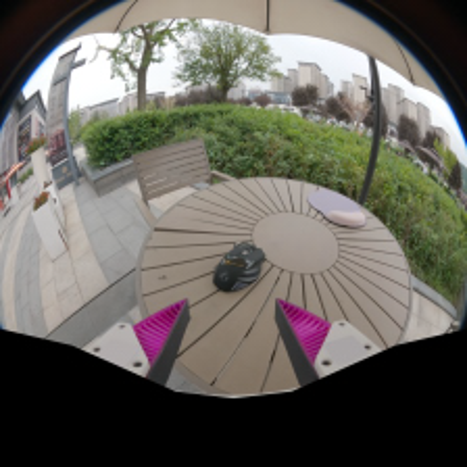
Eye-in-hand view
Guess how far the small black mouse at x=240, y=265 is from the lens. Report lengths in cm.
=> Its depth is about 35.0 cm.
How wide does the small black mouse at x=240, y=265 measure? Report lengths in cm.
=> About 7.0 cm, judging by the image.
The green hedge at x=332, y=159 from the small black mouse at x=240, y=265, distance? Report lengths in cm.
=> That's roughly 171.4 cm.
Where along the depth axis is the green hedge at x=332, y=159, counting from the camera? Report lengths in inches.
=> That's 59.8 in.
